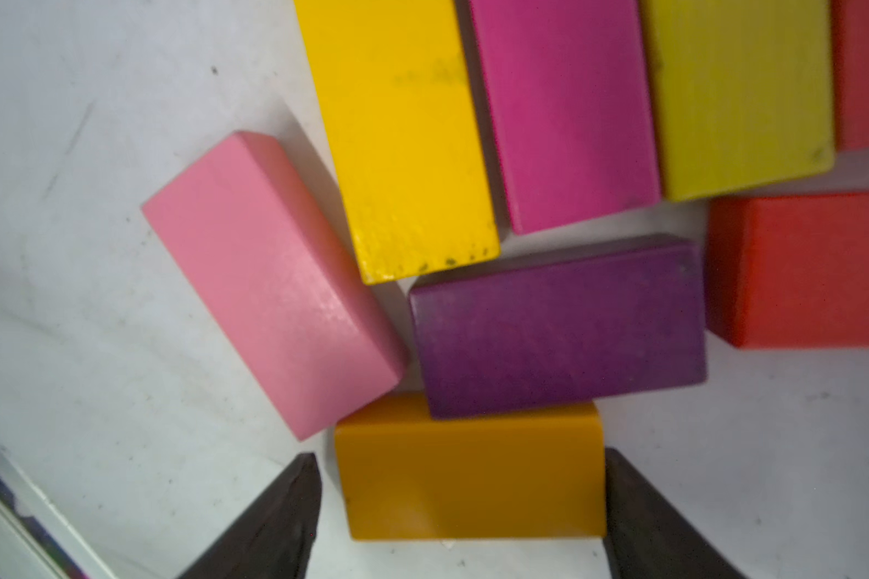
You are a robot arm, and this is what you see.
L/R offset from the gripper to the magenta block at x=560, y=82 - Right: 1.9 cm.
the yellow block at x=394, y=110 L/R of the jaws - Left.
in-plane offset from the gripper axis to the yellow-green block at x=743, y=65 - Right: 5.1 cm, then up: 8.8 cm.
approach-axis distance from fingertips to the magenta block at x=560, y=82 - 1.2 cm.
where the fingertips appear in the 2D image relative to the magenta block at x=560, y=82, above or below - Below.
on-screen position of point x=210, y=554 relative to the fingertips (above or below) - Below.
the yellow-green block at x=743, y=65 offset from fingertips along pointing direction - 1.1 cm.
